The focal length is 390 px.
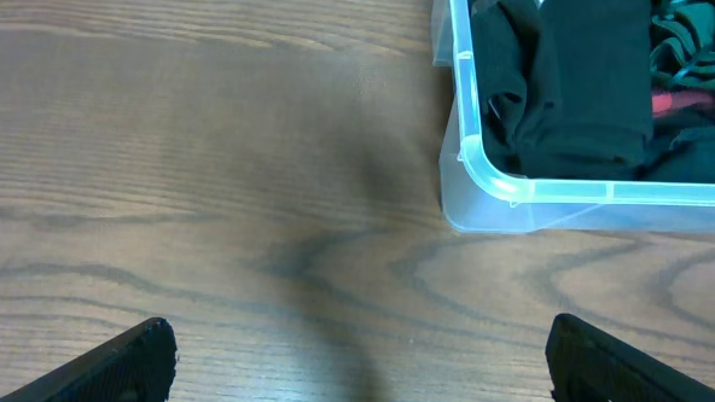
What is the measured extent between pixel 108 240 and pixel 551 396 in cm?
36.7

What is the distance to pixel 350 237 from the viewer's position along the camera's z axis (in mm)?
327

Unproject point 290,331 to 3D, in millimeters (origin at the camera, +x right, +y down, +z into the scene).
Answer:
(-51, 100, 300)

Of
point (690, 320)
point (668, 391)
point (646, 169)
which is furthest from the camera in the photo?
point (690, 320)

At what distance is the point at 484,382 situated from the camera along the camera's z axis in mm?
292

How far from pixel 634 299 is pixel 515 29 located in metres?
0.24

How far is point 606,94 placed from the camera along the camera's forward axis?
23.1cm

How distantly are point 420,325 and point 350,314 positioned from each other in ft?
0.18

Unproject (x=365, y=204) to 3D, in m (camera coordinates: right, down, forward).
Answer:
(0.007, 0.003, 0.337)

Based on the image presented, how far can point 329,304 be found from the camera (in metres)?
0.31

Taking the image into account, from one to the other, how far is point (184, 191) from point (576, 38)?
0.31 metres

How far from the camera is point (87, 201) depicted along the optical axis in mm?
330

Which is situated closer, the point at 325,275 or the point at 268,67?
the point at 325,275

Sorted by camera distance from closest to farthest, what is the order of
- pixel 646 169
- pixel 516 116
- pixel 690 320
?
pixel 516 116
pixel 646 169
pixel 690 320

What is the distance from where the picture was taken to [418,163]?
13.88 inches

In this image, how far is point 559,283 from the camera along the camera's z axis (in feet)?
1.04

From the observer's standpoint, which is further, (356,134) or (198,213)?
(356,134)

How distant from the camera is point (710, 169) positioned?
238 mm

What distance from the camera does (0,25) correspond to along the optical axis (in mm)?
391

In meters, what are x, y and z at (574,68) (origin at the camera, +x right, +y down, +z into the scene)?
(0.130, -0.080, 0.235)

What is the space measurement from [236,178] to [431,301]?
0.20 metres

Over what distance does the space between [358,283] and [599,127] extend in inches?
7.79
